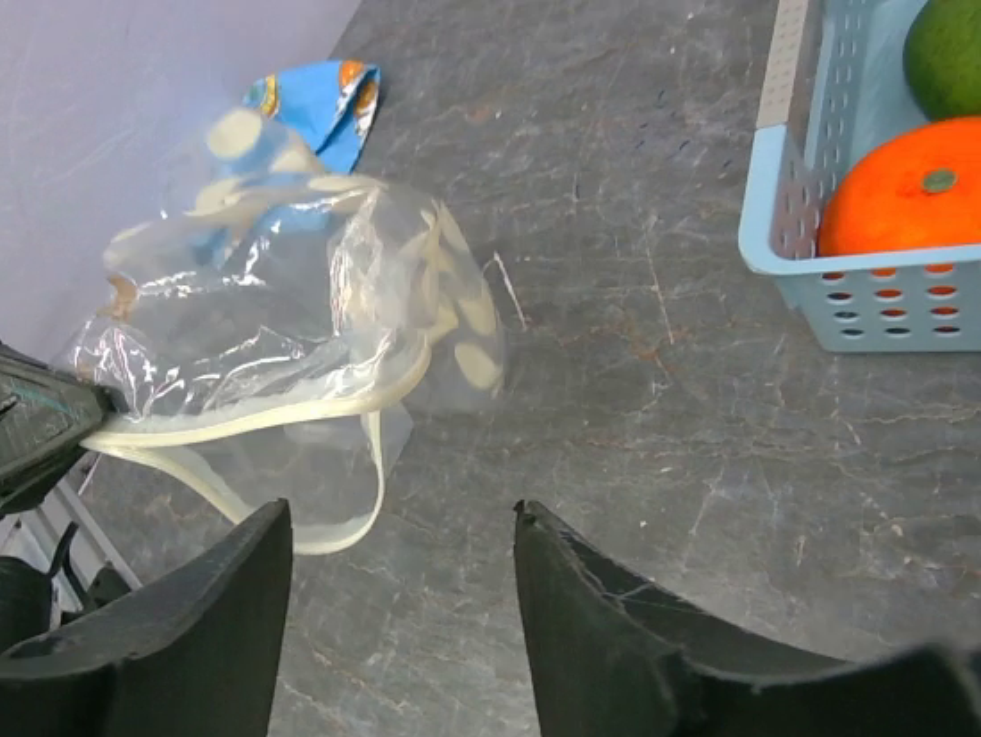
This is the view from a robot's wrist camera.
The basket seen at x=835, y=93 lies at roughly 11.8 inches from the camera.
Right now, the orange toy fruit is 8.8 inches from the gripper tips.
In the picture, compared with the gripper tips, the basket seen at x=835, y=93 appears higher.
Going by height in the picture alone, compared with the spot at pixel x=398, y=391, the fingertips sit lower.
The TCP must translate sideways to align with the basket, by 7.4 inches right.
